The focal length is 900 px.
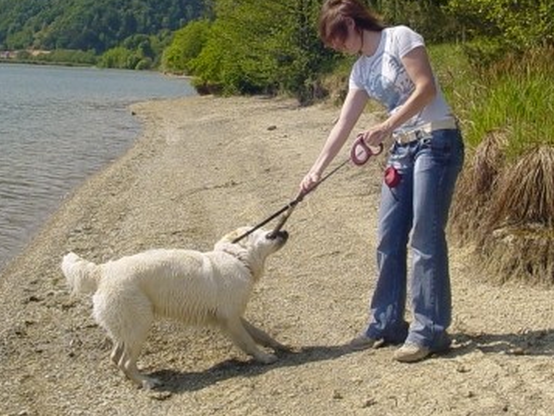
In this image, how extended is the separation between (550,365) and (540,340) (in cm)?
56

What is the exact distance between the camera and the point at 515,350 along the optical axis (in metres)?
6.27

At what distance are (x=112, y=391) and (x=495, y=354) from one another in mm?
2850

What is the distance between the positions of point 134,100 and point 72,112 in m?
15.2

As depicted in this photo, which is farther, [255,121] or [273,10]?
[273,10]

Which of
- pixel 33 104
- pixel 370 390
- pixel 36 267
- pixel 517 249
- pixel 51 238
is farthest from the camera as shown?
pixel 33 104

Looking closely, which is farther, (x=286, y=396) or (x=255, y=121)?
(x=255, y=121)

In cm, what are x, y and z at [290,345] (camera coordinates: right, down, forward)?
(11, 110, 730)

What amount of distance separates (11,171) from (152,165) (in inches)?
139

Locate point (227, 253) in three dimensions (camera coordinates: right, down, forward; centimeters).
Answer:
(-38, 35, 703)

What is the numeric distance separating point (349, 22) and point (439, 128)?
0.97m

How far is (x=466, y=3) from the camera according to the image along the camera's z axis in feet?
56.4

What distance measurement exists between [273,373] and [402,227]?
143 cm

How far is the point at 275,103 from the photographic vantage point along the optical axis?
3898 centimetres

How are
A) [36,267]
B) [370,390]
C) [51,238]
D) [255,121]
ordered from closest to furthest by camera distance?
[370,390] → [36,267] → [51,238] → [255,121]

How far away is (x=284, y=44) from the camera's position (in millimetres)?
35901

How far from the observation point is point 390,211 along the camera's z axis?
21.4 ft

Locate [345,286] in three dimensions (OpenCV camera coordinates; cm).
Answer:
(67, 76, 880)

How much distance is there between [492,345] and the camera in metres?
6.44

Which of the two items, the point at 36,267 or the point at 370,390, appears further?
the point at 36,267

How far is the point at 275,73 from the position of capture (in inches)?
1446

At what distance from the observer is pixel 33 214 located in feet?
54.5

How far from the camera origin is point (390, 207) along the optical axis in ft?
21.3
